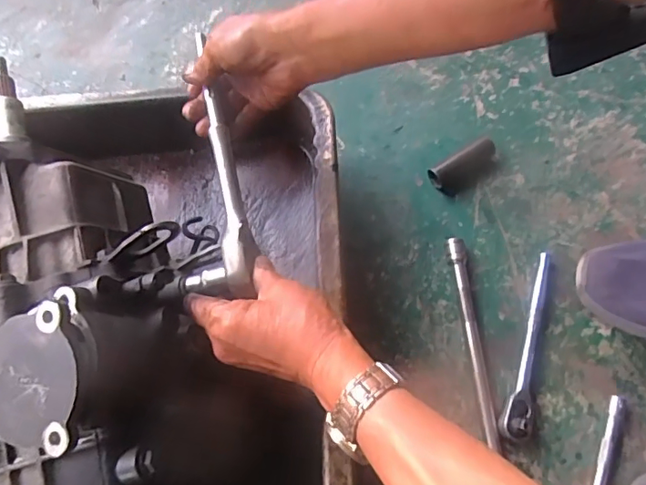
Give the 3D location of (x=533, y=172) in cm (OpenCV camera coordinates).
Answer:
(24.8, -8.2, 60.3)

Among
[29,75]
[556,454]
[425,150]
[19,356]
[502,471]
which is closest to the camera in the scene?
[502,471]

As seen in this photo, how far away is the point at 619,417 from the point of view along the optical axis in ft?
1.560

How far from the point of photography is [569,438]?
490 millimetres

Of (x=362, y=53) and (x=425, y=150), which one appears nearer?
(x=362, y=53)

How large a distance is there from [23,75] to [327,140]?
49.4cm

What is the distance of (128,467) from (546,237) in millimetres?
463

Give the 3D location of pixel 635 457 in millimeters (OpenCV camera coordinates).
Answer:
(292, 201, 474)

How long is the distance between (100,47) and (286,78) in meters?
0.457

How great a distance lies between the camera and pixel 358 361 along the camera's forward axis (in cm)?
33.7

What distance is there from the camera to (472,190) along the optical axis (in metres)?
0.610

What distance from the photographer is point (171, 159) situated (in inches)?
25.24

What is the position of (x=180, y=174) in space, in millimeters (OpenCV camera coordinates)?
(-173, -83, 641)

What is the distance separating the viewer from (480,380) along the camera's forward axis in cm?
51.9

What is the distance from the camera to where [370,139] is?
0.649 metres

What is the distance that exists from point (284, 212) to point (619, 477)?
1.399 ft

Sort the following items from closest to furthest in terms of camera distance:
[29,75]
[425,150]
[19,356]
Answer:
[19,356], [425,150], [29,75]

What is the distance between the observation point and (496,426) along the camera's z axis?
1.632 ft

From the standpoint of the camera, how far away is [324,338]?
0.339 m

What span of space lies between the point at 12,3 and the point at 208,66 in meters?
0.553

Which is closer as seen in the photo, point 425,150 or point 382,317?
point 382,317

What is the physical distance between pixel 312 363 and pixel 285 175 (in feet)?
1.073

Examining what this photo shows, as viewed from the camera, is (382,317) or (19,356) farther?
(382,317)
